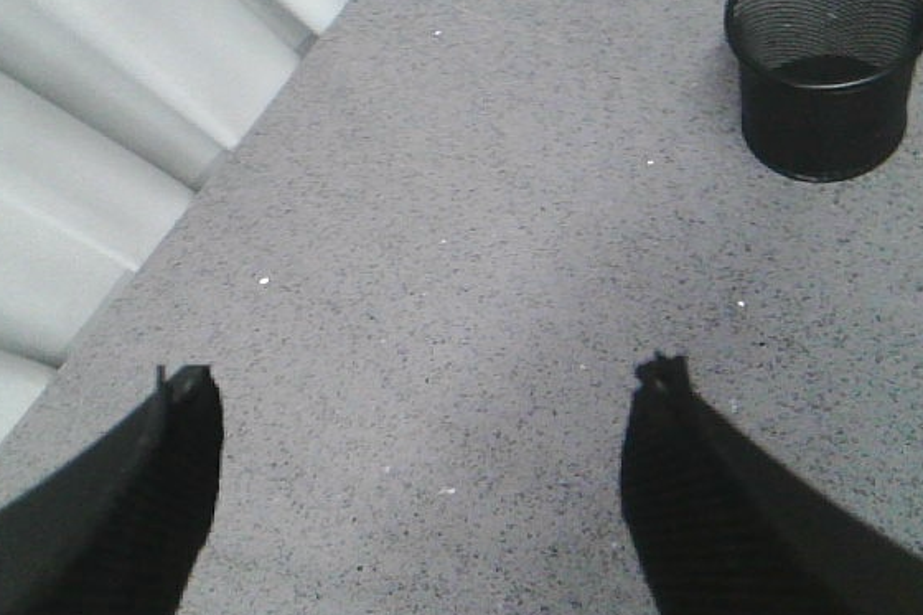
Does reaching the bucket located at (831, 56) mean moving the hand left or right? Right, no doubt.
How far does the arm still need to advance before the fingertips are even with the bucket located at (831, 56)? About 35.6 cm along the axis.
